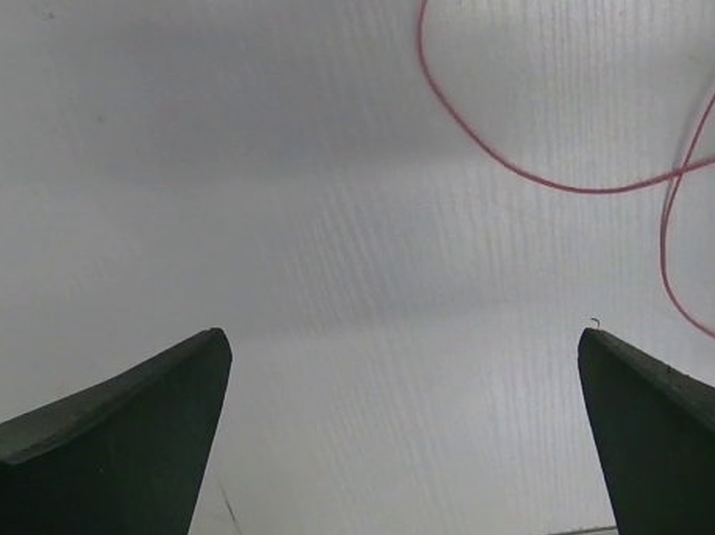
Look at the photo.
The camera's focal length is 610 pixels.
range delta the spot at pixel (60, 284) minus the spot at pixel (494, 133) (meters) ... 0.04
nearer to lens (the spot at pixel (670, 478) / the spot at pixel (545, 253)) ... spot at pixel (670, 478)
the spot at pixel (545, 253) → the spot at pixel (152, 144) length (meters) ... 0.14
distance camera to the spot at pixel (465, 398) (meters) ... 0.25
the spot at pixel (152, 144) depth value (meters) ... 0.21
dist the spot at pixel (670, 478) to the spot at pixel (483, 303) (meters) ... 0.14
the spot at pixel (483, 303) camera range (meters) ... 0.23
